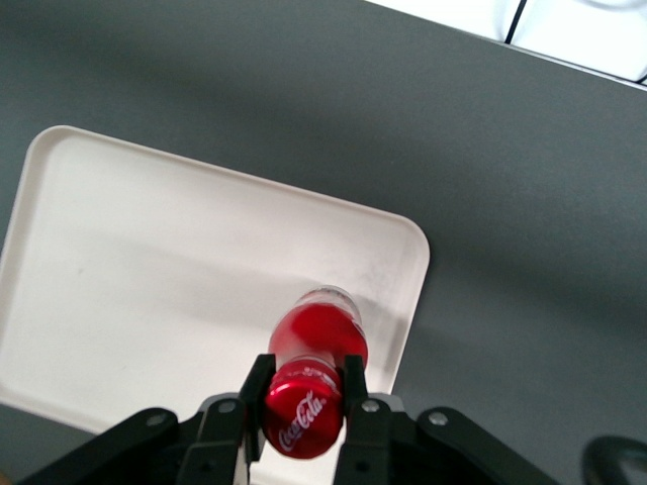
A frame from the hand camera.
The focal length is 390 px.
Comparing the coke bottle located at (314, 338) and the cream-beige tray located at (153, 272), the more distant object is the cream-beige tray.
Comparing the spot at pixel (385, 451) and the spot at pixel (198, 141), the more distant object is the spot at pixel (198, 141).
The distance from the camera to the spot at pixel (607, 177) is 33cm.
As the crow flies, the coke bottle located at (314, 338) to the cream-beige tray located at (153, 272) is 24cm.
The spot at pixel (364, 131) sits 34cm from the camera.
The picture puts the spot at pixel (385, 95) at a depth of 34cm.
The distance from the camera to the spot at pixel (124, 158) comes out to 35cm.
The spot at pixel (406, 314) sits 34cm from the camera.
